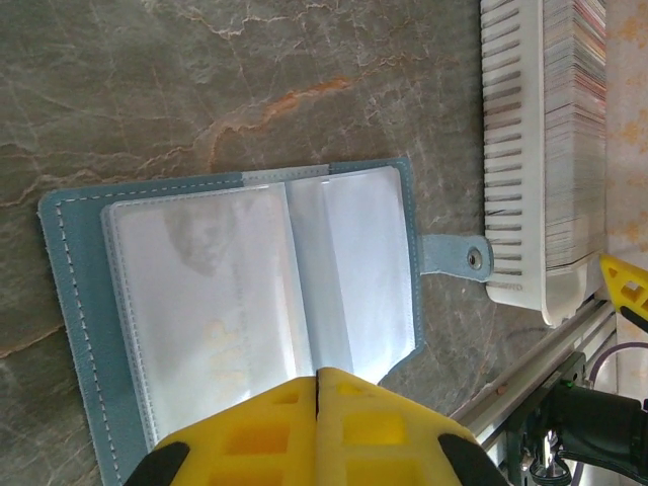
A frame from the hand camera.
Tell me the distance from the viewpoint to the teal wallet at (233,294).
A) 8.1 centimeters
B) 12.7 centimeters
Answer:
B) 12.7 centimeters
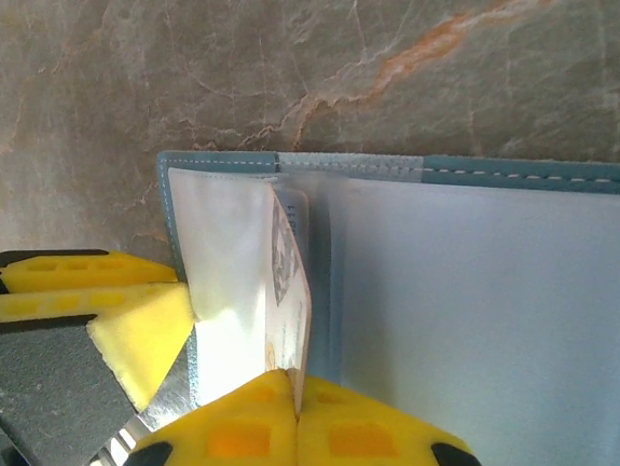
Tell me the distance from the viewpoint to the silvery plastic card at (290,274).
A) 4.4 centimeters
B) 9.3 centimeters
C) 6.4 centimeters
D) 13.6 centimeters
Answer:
B) 9.3 centimeters
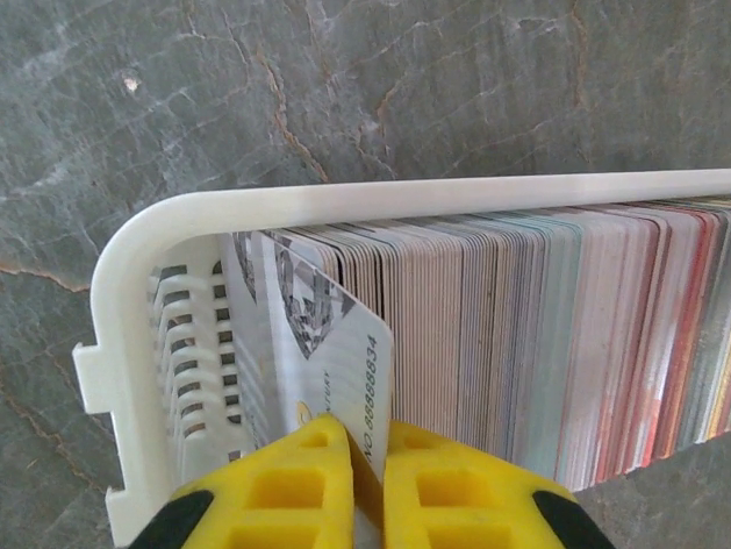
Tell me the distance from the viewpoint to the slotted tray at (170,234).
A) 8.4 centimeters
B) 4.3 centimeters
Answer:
A) 8.4 centimeters
